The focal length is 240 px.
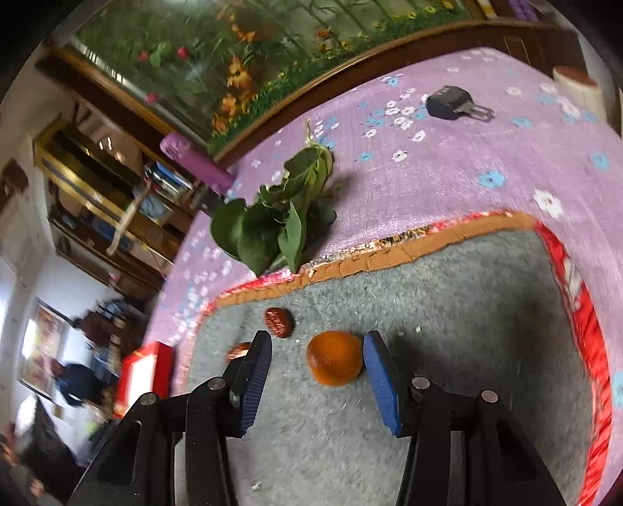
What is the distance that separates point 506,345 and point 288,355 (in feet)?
0.514

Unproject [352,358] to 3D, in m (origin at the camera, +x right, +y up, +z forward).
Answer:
(0.022, -0.047, 0.130)

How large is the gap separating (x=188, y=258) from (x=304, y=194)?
420 mm

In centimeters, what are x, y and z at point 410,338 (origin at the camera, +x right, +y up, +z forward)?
(5.9, -3.7, 13.4)

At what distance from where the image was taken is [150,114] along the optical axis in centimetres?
96.6

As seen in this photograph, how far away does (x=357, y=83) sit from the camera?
0.847 m

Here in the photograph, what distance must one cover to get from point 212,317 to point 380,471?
253 millimetres

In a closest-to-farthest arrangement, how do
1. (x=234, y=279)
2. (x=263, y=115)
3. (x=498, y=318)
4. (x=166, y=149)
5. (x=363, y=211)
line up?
1. (x=498, y=318)
2. (x=363, y=211)
3. (x=234, y=279)
4. (x=166, y=149)
5. (x=263, y=115)

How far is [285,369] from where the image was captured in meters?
0.182

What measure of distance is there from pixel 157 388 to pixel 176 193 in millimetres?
1739

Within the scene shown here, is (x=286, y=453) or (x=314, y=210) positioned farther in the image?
(x=314, y=210)

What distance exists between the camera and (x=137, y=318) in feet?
9.254

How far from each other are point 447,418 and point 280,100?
54.37 inches

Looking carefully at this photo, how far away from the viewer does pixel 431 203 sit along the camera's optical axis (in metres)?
0.173

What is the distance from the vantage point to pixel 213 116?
1114 mm

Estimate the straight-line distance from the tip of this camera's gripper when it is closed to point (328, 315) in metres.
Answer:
0.052

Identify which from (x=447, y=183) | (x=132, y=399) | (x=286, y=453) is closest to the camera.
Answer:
(x=286, y=453)

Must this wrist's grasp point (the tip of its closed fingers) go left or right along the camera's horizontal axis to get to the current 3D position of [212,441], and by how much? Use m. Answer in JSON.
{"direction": "left", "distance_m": 0.028}

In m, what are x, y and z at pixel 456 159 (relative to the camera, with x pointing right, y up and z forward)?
(0.134, 0.110, 0.175)

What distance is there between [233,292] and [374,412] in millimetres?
202

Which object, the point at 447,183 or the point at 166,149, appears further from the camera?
the point at 166,149

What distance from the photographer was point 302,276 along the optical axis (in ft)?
0.696

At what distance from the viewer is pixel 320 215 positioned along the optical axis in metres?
0.235

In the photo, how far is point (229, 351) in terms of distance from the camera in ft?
0.761

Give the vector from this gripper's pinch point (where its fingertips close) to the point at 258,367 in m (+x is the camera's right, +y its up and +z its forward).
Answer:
(-0.023, 0.000, -0.038)

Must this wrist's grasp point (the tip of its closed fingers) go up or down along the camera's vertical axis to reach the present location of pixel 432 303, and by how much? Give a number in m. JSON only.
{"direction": "up", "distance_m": 0.020}

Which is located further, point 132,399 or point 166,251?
point 166,251
